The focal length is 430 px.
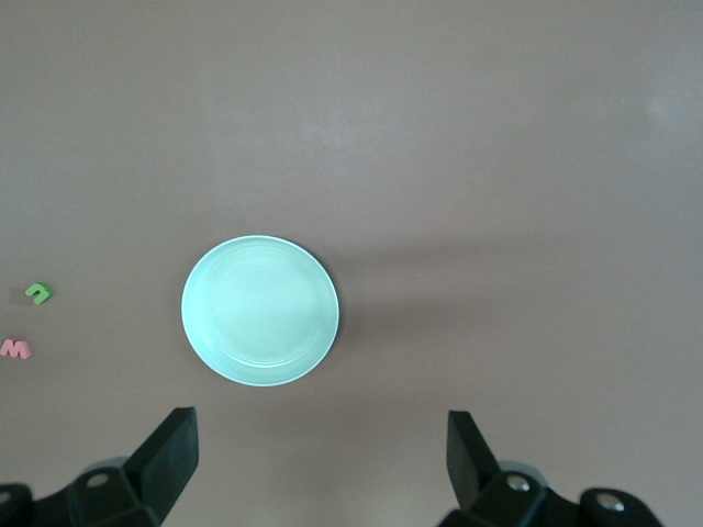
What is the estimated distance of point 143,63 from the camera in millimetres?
504

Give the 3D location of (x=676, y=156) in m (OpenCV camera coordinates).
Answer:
(0.400, -0.135, 0.523)

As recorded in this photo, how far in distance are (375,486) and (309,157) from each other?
467 millimetres

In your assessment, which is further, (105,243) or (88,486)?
(105,243)

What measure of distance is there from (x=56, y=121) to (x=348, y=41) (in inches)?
14.57

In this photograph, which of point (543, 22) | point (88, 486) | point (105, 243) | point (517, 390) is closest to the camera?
point (88, 486)

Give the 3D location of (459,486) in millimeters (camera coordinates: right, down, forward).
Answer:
(32, 68, 129)

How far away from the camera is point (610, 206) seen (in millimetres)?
534

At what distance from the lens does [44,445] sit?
0.597m

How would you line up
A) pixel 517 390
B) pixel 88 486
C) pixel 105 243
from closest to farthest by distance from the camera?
pixel 88 486 → pixel 105 243 → pixel 517 390

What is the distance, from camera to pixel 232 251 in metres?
0.536

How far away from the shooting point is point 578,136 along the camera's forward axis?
0.519m

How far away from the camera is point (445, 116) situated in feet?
1.691

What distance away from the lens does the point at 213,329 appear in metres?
0.558

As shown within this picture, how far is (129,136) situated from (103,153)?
0.128 feet

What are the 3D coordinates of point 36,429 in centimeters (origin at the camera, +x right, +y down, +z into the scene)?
(-44.7, 23.2, 59.2)

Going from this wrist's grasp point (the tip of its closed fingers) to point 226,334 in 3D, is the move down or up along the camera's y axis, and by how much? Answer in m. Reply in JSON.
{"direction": "down", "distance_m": 0.032}

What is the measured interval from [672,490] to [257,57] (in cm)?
81.5

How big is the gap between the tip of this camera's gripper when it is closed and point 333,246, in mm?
390

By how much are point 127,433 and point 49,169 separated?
1.207 feet

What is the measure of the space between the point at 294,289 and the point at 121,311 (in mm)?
235

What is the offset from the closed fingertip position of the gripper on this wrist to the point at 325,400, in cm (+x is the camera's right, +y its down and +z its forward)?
(-2.8, 12.6, 41.9)

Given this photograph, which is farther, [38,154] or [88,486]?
[38,154]

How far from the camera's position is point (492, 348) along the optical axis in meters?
0.569

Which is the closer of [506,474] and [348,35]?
[506,474]

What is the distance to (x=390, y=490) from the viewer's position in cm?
60.8

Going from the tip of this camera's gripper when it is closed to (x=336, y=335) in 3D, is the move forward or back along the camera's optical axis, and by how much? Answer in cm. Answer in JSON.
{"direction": "forward", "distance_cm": 40.2}
